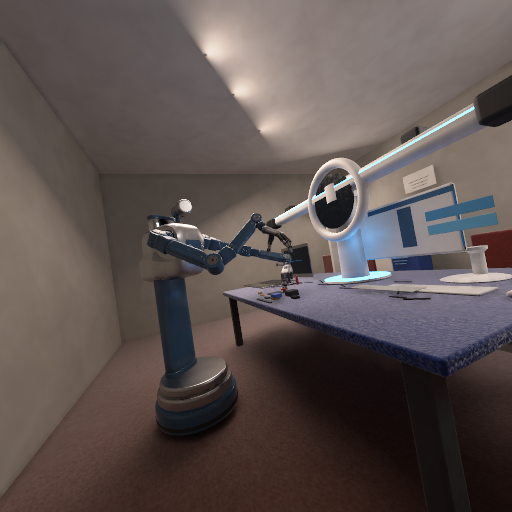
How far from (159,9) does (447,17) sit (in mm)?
2773

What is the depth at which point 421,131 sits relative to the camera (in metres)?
1.42

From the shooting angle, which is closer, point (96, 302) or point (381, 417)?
point (381, 417)

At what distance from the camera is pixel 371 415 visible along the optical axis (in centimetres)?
136.8

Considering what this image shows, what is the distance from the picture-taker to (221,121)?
319.5 cm

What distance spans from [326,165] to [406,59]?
1.90 metres

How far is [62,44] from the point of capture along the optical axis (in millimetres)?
1888

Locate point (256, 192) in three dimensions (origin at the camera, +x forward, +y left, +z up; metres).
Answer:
(5.214, -0.012, 1.522)

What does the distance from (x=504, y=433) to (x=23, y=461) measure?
280.6 centimetres

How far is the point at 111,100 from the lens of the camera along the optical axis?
253.4 centimetres

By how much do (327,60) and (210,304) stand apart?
4266mm

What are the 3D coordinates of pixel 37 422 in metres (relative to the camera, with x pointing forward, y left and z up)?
(1.570, 1.577, -1.201)

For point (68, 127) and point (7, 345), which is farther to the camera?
point (68, 127)

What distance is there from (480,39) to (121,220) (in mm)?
5715

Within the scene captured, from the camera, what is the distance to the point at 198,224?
4.66m

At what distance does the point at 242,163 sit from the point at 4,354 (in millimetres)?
4338

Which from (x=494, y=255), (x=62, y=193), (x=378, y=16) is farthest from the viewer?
(x=62, y=193)

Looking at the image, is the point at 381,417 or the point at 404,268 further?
the point at 404,268

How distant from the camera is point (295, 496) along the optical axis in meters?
0.97

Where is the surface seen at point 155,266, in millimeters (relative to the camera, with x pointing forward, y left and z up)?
(1603, 740, -77)

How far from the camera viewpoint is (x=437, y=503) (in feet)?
2.19

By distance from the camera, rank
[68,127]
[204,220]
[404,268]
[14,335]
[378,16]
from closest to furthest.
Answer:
[14,335] < [378,16] < [68,127] < [404,268] < [204,220]

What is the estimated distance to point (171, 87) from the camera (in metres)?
2.49
